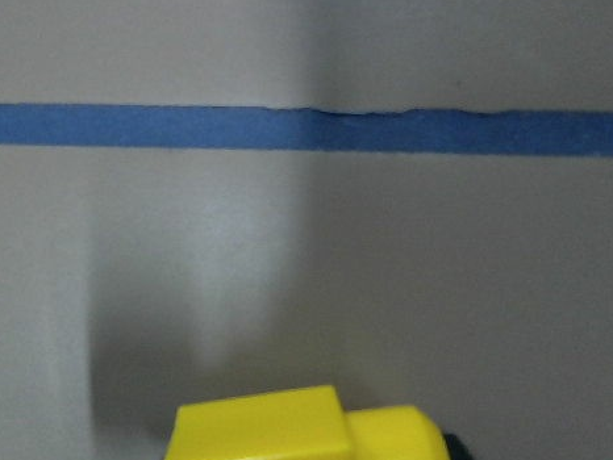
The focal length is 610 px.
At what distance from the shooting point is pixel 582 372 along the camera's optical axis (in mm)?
148

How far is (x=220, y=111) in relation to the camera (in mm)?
144

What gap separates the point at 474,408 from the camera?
0.491ft

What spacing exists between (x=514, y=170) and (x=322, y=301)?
0.054 m

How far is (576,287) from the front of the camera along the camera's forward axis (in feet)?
0.479

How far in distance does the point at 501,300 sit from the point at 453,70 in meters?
0.055

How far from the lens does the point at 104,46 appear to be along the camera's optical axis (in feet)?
0.470

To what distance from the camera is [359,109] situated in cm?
14.3

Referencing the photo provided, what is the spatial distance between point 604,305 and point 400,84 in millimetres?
70

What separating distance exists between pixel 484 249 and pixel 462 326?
0.063ft

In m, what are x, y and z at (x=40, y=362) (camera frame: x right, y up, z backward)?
(-0.068, -0.034, -0.152)

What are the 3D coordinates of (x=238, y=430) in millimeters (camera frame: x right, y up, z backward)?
(-14, -43, -128)

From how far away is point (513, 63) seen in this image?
141 millimetres

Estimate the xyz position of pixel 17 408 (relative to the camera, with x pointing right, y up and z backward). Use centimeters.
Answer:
(-7.5, -4.6, -15.3)

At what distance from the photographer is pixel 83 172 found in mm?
147

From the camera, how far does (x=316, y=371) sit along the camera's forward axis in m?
0.150

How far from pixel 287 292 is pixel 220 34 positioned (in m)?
0.063

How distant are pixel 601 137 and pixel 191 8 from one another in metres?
0.098
